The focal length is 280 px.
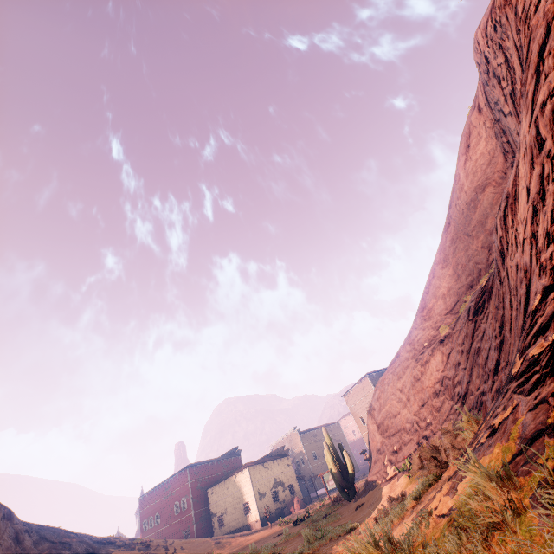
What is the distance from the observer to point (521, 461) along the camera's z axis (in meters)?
2.06

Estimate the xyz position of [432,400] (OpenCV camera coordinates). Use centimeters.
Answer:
(705, 560, 1257)

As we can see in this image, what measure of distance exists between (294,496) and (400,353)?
127ft

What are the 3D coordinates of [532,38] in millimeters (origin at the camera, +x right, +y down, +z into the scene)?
(4329, -4036, 4688)

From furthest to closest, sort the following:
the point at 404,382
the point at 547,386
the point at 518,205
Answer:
the point at 404,382
the point at 518,205
the point at 547,386

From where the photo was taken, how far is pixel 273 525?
29719 mm

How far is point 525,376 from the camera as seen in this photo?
3.04m

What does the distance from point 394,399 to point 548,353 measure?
16.1 m

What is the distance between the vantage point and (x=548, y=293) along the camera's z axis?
3576 millimetres

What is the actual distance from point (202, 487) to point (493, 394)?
53.7 meters

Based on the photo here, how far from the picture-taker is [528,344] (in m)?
3.60

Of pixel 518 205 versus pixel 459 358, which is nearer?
pixel 518 205

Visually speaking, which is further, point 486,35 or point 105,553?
point 105,553

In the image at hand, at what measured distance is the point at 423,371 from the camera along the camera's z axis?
13.9m

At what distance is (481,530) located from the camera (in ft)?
6.14

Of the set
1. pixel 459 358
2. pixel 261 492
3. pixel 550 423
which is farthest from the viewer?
pixel 261 492

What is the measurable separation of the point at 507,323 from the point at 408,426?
400 inches

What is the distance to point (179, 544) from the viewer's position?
94.1ft

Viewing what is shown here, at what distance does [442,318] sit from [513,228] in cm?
1138

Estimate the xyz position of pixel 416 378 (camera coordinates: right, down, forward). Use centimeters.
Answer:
(726, 528, 1439)

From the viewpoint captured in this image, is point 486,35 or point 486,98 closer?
point 486,35

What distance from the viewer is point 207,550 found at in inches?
1040

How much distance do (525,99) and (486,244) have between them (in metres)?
9.40
